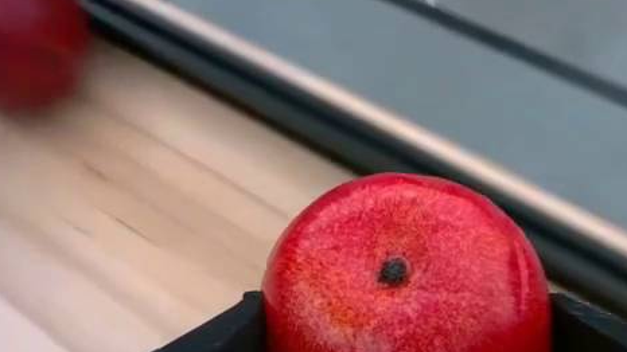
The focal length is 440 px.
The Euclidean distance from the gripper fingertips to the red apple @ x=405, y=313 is 2.3 cm.
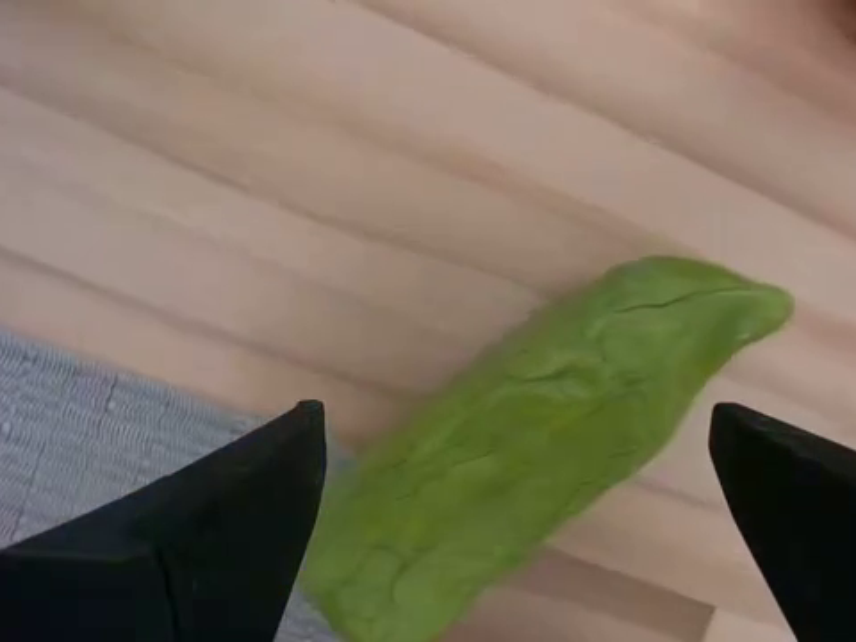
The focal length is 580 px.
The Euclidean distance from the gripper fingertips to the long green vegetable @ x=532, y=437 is 3.5 cm.
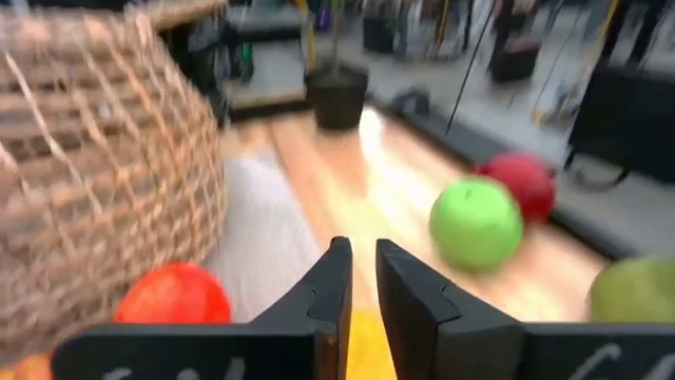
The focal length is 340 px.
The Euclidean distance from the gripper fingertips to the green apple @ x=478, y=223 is 21.2 cm.
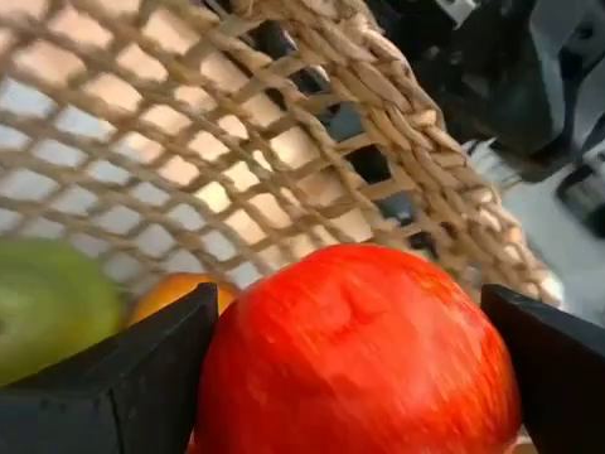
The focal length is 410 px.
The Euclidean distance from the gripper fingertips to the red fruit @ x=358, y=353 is 3.4 cm.
